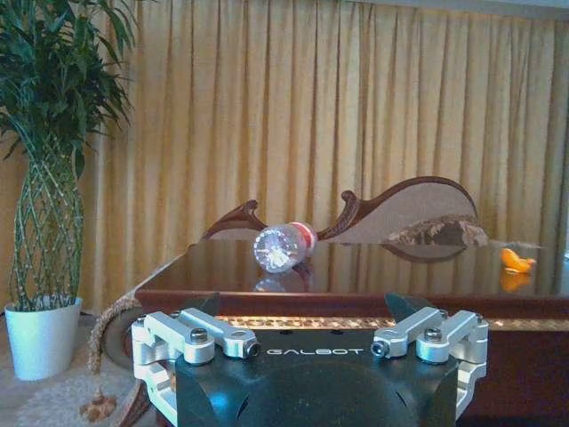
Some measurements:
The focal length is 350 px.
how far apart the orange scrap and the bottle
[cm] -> 37.8
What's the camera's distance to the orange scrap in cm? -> 55.1
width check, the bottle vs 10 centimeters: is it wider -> no
